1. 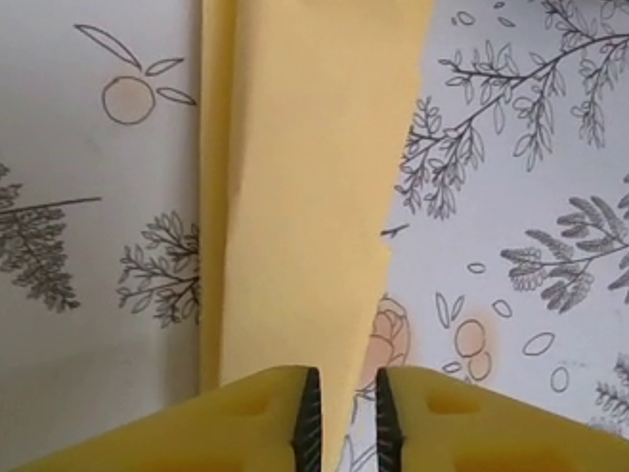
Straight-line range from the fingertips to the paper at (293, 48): 6.4cm.
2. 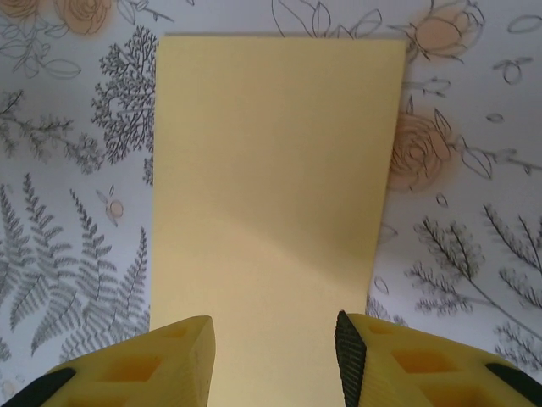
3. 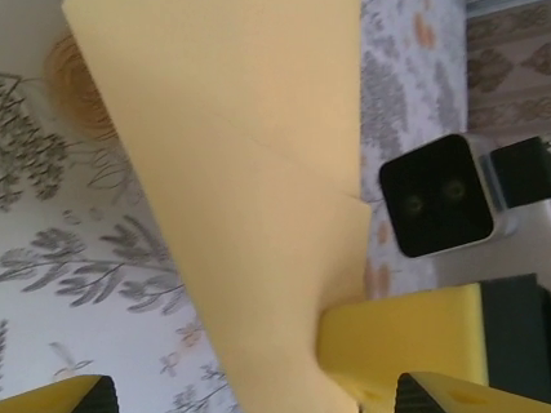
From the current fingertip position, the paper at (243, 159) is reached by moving 0.3cm to the left, 3.2cm up and 3.9cm forward.
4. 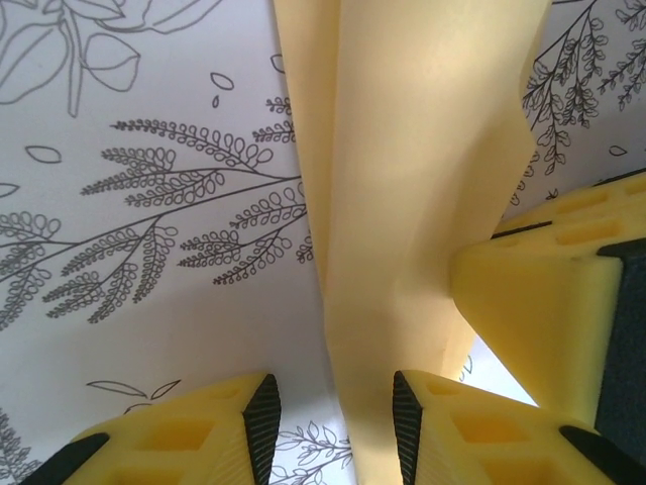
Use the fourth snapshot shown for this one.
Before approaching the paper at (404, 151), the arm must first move 1.4cm to the right and 5.3cm up.
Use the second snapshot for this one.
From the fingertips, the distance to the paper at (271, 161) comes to 6.1cm.
